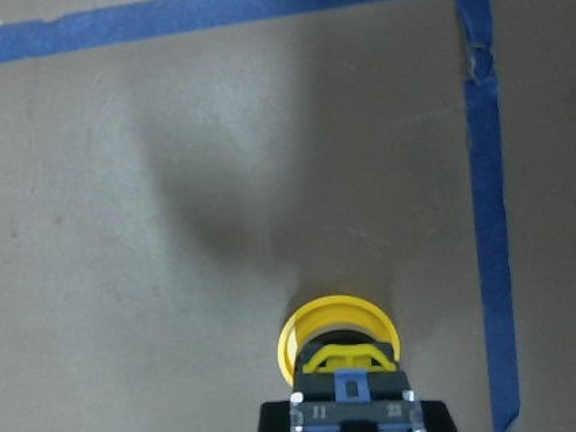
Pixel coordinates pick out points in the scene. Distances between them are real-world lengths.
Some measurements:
point (x=279, y=103) ↔ point (x=412, y=53) distance: 4 cm
point (x=279, y=103) camera depth: 19 cm
point (x=412, y=53) observed depth: 18 cm
distance from point (x=373, y=427) to point (x=95, y=115): 12 cm
